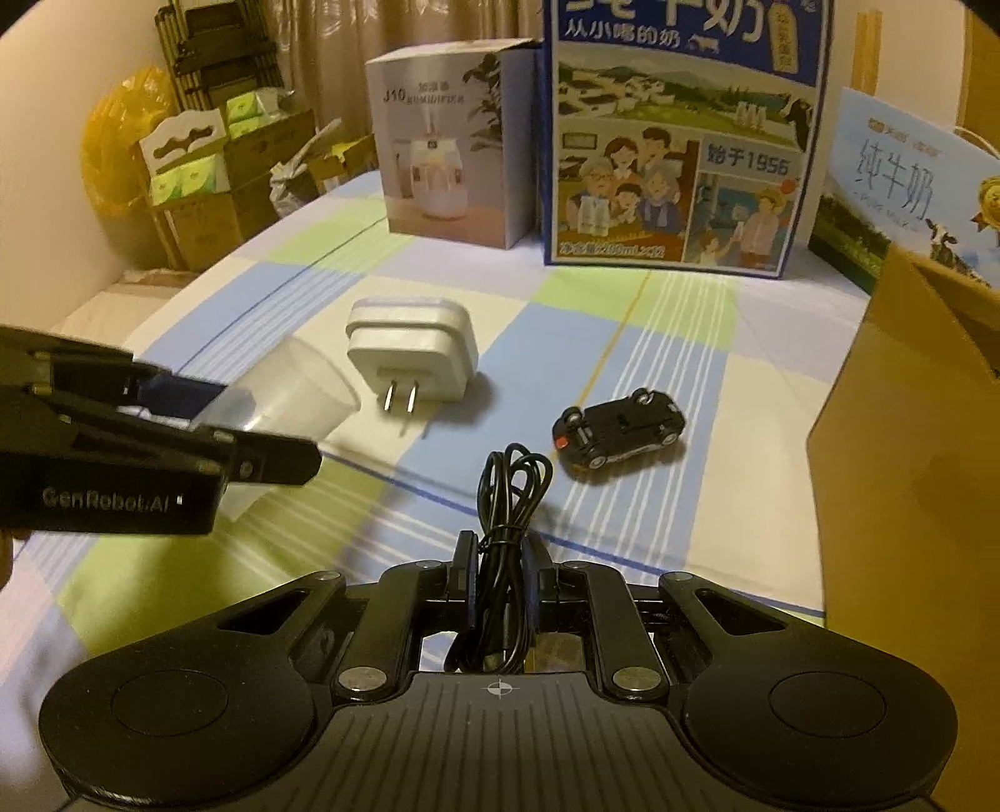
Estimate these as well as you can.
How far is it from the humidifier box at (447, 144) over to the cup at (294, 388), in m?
0.274 m
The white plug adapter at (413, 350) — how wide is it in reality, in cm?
6.6 cm
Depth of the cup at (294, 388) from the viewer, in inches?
6.7 in
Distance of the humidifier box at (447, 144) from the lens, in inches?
13.1 in
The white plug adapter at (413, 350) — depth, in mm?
215 mm
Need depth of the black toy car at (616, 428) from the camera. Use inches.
8.5 in
